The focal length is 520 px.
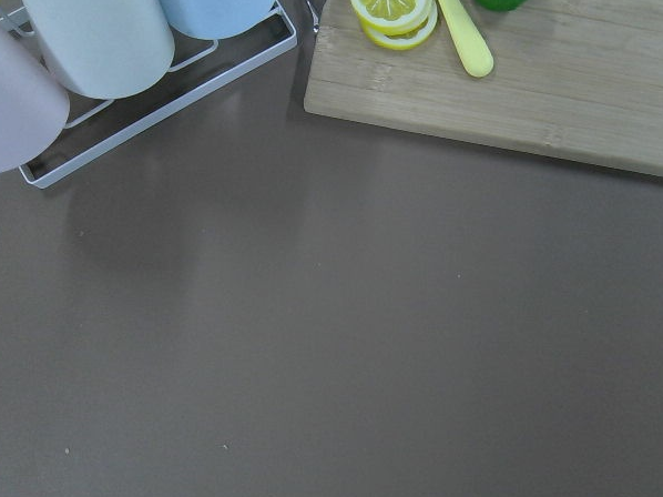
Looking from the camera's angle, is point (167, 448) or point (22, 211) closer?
point (167, 448)

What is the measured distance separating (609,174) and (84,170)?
397 mm

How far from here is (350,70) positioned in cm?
38.4

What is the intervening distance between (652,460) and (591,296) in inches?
4.76

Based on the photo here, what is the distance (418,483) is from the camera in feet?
1.171

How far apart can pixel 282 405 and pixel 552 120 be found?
0.286m

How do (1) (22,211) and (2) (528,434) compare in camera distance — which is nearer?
(2) (528,434)

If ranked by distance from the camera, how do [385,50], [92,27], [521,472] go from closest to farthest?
[92,27] < [521,472] < [385,50]

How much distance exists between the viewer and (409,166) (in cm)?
39.0

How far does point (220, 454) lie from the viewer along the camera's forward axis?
361 mm

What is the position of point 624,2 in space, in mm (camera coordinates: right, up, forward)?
(227, 190, 392)

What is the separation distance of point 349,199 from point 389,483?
0.203m

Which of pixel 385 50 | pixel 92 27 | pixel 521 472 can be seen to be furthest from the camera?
pixel 385 50

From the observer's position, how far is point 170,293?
377 mm

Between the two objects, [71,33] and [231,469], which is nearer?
[71,33]

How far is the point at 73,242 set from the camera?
1.256ft

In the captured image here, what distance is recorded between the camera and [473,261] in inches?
14.93

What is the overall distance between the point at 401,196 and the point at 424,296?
76mm

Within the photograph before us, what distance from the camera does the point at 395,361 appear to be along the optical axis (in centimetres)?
36.9

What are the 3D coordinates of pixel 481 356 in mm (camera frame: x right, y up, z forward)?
(108, -78, 369)

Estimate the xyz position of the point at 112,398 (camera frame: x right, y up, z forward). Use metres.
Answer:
(-0.154, -0.106, 0.366)

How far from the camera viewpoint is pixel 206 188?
0.389 m

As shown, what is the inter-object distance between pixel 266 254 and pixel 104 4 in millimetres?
188
